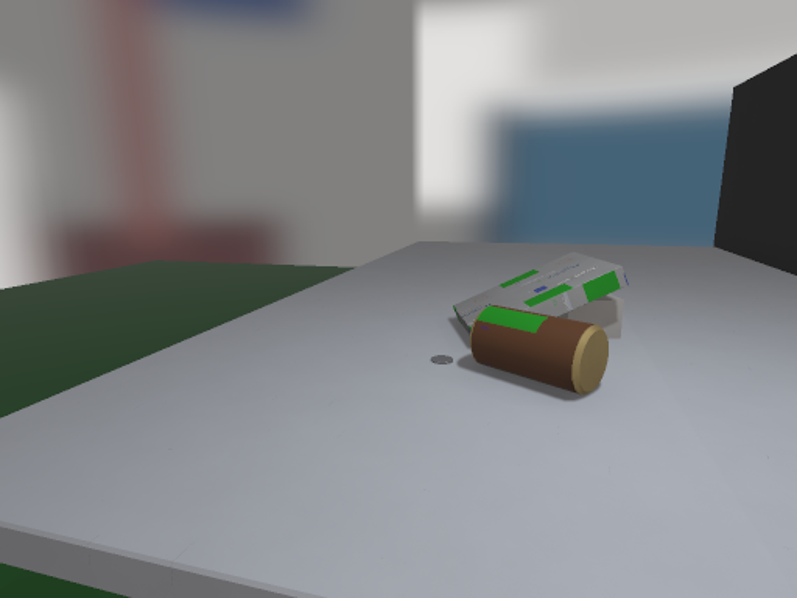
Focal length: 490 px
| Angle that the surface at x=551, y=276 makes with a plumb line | 67° |
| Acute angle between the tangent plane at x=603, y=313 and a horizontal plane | 90° |
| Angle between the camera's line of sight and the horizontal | 13° |
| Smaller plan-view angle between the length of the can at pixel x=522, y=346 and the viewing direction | 43° |
